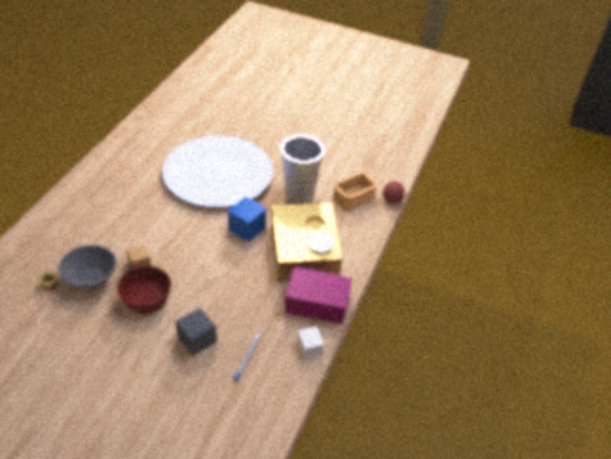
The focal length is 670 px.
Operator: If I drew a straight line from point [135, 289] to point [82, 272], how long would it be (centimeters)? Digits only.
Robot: 9.1
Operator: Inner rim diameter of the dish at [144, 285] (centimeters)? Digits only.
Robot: 7.4
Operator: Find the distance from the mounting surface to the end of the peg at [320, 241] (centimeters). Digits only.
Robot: 0.7
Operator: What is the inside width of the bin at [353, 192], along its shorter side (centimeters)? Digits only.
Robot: 3.6
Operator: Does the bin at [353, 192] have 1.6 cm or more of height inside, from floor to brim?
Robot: Yes.
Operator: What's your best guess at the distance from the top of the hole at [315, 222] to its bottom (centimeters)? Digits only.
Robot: 0.8
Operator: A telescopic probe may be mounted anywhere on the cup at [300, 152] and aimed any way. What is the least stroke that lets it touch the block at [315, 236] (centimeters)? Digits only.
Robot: 3.6
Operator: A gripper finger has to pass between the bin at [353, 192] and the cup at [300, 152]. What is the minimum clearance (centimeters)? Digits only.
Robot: 3.0
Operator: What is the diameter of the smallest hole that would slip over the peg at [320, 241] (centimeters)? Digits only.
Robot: 3.8
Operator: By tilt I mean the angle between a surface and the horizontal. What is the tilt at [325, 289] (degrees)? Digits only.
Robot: 0
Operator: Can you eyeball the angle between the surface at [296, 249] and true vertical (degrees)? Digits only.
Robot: 89
